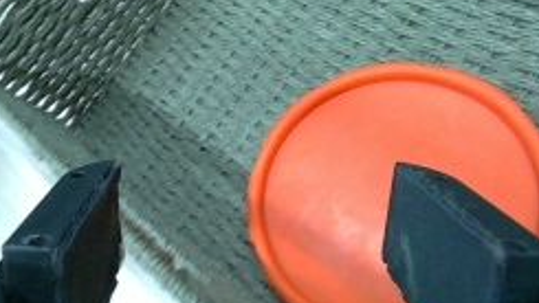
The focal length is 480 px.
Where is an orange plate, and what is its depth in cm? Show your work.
Pixel: (414, 113)
Edge pixels: (282, 295), (511, 100)
Apparent span = sqrt((511 - 282)**2 + (295 - 100)**2) = 301 px
Physical span ~ 14.8 cm
Distance = focal length * physical span / apparent span = 480 * 14.8 / 301 = 23.6 cm
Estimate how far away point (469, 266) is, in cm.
7.3
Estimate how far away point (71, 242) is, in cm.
7.1
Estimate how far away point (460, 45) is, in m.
0.27
